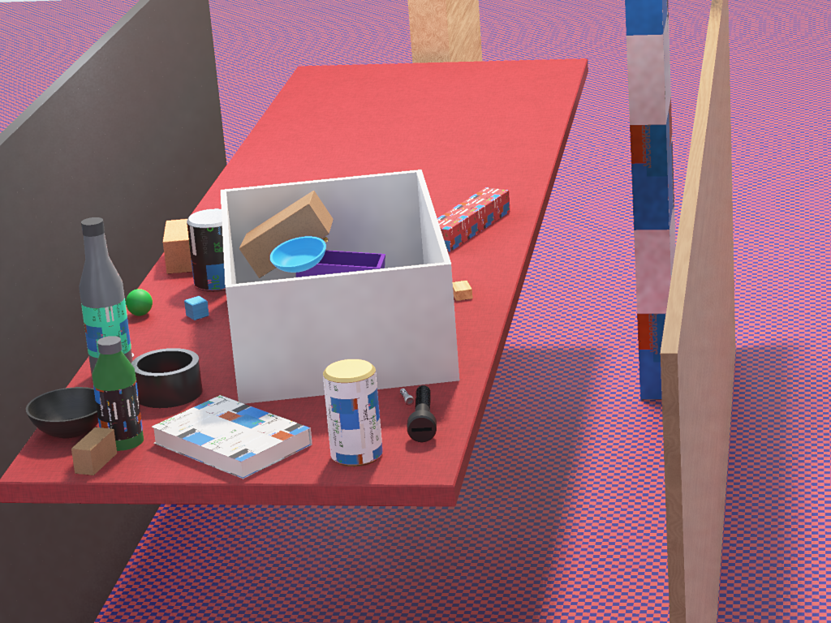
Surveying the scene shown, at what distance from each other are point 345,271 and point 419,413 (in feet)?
1.244

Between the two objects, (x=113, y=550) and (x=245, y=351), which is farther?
(x=113, y=550)

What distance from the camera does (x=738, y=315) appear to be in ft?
15.740

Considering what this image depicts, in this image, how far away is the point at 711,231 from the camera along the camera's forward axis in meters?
3.532

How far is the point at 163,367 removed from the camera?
121.58 inches

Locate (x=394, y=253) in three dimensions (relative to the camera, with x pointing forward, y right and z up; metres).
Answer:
(3.375, -0.031, 0.088)

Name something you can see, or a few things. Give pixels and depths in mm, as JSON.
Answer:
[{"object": "bolt", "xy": [422, 417], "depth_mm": 2847}]

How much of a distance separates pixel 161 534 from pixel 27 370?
684 mm

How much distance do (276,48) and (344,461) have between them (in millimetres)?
4392

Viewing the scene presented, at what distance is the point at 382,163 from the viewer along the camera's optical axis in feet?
12.852

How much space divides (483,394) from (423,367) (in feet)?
0.303

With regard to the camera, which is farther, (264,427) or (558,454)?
(558,454)

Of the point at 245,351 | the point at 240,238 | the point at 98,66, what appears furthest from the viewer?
the point at 98,66

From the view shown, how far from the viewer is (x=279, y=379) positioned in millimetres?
3006

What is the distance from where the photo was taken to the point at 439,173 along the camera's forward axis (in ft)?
12.617

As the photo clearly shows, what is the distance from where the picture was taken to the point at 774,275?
4.992 metres

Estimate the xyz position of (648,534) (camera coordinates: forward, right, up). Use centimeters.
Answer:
(391.9, 40.9, -39.0)

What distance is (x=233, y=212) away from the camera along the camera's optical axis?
3326mm
